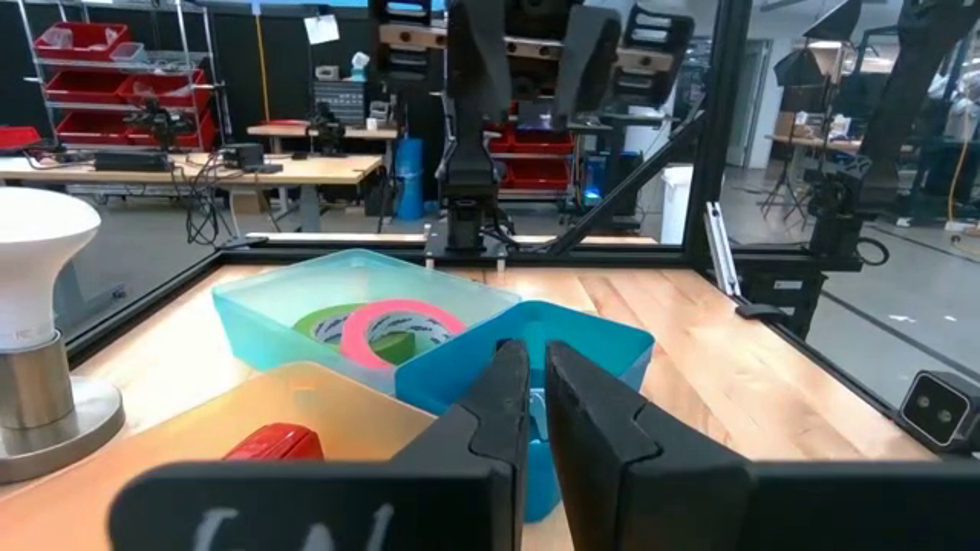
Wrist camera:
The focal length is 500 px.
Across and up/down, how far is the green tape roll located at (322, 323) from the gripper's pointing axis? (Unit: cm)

18.8 centimeters to the left; 15.9 centimeters down

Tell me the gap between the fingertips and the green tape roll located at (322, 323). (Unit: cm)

about 44.0 centimeters

